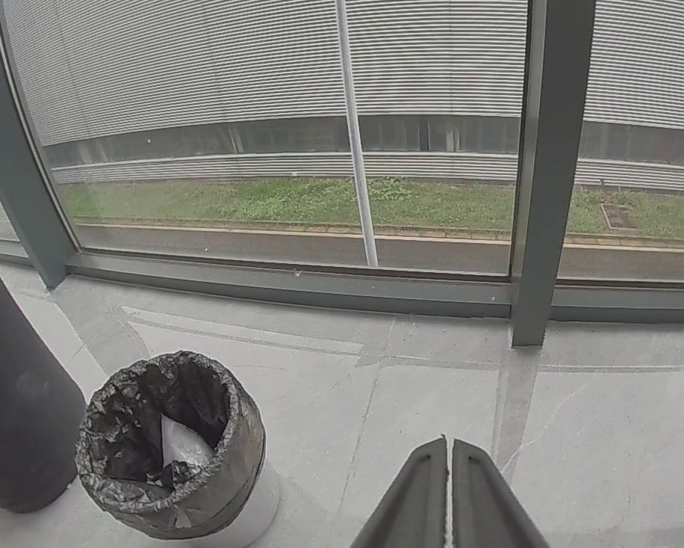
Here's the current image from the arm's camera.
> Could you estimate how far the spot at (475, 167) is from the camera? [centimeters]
70.6 cm.
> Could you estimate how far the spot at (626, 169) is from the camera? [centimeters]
59.3 cm.
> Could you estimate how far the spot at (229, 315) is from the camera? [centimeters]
98.7 cm.
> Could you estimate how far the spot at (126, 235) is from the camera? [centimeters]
117.7 cm.
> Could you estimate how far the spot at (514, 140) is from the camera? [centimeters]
64.4 cm.
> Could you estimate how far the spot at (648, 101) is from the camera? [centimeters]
50.3 cm.
